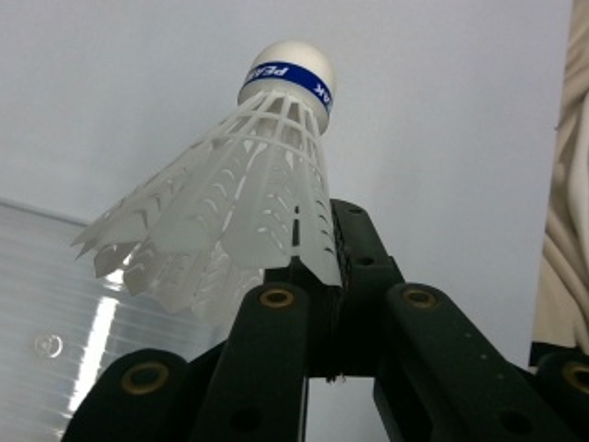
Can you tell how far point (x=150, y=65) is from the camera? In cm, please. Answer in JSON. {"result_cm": 29.2}
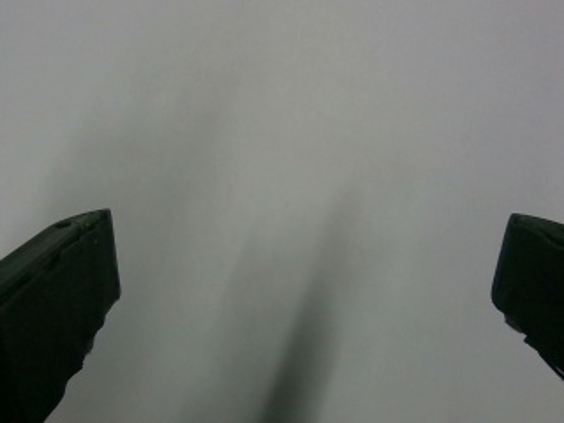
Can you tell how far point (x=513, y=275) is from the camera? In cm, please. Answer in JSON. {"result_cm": 8.4}
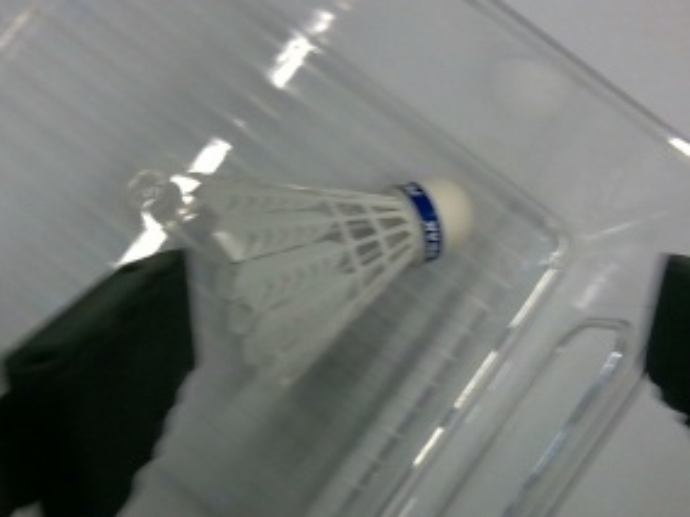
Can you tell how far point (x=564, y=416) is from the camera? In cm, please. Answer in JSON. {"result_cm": 17.8}
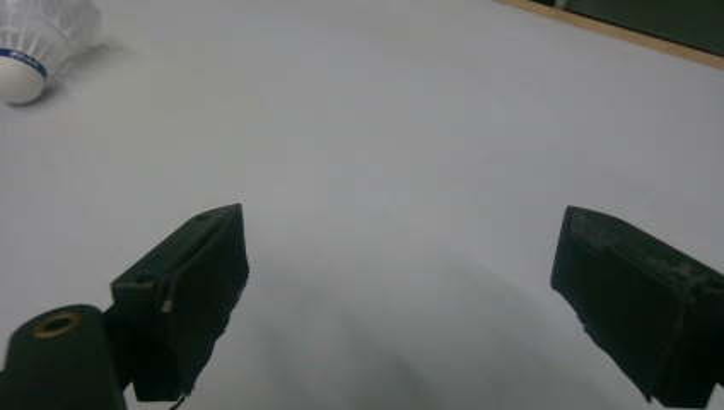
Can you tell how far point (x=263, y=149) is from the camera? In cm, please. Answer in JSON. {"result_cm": 20.3}
